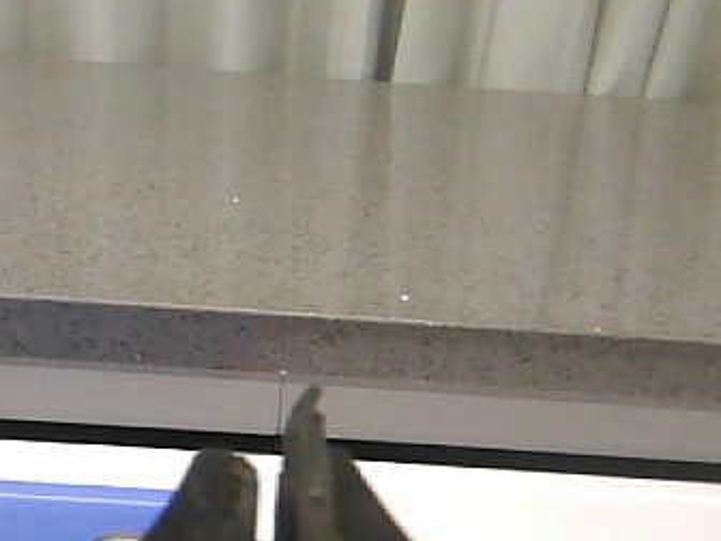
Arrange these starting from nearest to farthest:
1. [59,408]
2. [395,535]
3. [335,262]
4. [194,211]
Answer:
[395,535] < [59,408] < [335,262] < [194,211]

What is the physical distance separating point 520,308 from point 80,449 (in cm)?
27.6

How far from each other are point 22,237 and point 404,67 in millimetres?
607

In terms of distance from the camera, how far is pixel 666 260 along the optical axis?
0.741 meters

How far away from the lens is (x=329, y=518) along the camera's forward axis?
9.9 cm

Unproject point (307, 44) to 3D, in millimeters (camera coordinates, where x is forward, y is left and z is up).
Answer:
(1170, 59, 252)

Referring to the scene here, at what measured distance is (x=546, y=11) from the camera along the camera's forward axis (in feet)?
3.762

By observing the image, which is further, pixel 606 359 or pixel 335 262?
pixel 335 262

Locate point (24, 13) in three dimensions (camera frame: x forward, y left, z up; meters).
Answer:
(1.151, 0.374, 0.286)

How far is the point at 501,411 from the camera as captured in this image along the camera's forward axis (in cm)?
63.1

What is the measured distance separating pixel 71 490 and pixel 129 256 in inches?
7.02

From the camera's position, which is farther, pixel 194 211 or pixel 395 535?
pixel 194 211

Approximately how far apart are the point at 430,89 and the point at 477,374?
0.618m

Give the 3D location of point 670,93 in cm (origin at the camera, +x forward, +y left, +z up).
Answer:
(119.9, -34.0, 19.5)

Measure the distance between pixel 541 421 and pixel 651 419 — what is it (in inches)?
2.49

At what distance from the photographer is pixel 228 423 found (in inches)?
24.68

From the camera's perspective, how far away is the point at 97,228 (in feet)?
2.272

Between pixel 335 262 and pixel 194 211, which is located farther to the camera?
pixel 194 211

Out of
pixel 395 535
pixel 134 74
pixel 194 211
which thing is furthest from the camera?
pixel 134 74

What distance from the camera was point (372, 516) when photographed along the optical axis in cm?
10.0

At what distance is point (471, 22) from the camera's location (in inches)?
46.34

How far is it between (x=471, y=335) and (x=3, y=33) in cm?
76.9

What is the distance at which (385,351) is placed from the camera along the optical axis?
61.1cm
